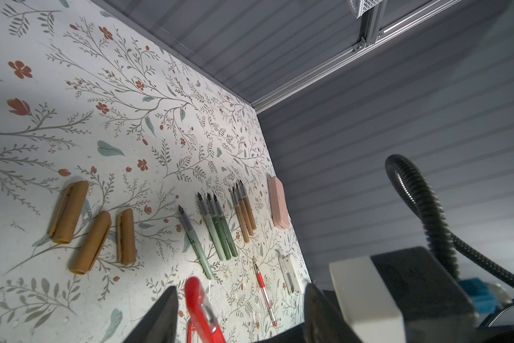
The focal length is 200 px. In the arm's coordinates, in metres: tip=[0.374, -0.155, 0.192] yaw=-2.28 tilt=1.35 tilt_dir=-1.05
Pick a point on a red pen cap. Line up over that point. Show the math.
Red pen cap: pixel (204, 320)
Spot straight below the gripper: (67, 324)
Gap right in the picture ≈ 0.002 m
Gap up in the picture ≈ -0.008 m
Picture right, in the arm's axes = (cos(yaw), sin(yaw)) = (cos(-2.28), sin(-2.28)) = (-0.651, -0.759)
Picture up, in the arm's axes = (-sin(yaw), cos(yaw)) = (0.759, -0.651)
Move = gap right · picture right + gap up · picture up = 0.002 · (-0.651, -0.759) + (-0.008) · (0.759, -0.651) = (-0.007, 0.004) m
Target = tip + move = (0.374, -0.155) + (-0.007, 0.004) = (0.367, -0.151) m
Distance to move = √((-0.007)² + 0.004²) = 0.008 m
Lined up to begin with (within 0.02 m)? 0.008 < 0.02, so yes
